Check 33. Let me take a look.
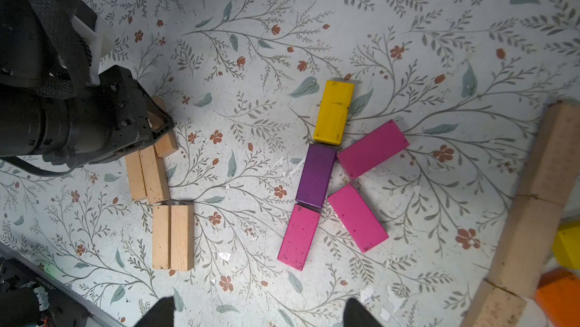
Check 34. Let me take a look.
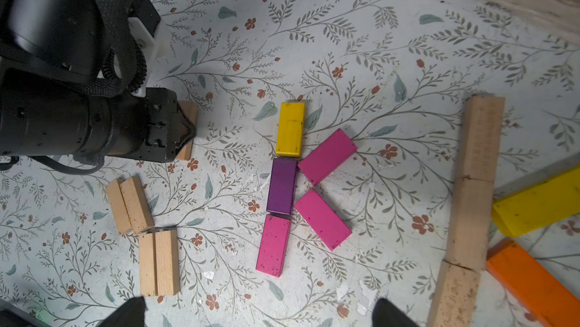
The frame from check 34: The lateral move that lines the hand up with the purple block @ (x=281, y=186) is two centimetres right.
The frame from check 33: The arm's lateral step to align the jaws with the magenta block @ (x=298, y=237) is four centimetres right.
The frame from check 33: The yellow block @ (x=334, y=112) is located twenty centimetres from the end effector's fingertips.
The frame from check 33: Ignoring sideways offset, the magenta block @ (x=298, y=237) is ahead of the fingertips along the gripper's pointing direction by thirteen centimetres.
